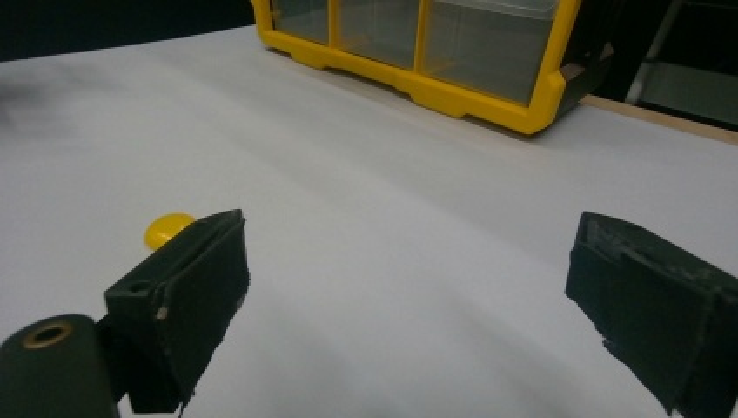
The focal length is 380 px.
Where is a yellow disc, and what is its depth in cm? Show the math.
Position in the image: (169, 223)
Edge pixels: (147, 242), (184, 213)
Size in the image = √((184 − 147)² + (242 − 213)²) = 47 px
Real size ≈ 2.5 cm
Distance from the camera = focal length × real size ÷ size in the image = 380 × 2.5 ÷ 47 = 20.2 cm
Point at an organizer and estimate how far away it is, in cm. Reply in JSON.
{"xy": [481, 56], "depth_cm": 31.6}
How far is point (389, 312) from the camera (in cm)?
17.5
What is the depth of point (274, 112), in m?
0.351
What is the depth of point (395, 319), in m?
0.172
